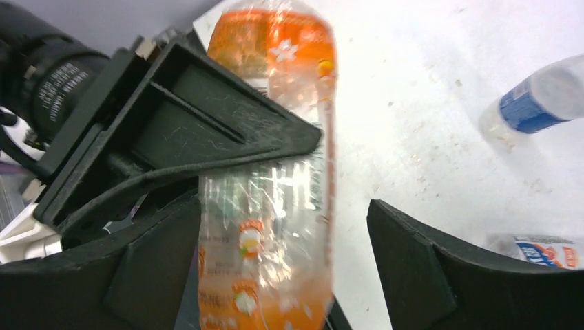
### If the hand keeps moving straight where it points, how far until the fingertips are level with the blue label @ (524, 115) (cm)?
Approx. 19.2 centimetres.

### Figure out whether the blue label @ (524, 115) lies left or right of the hand.
Right for the blue label @ (524, 115).

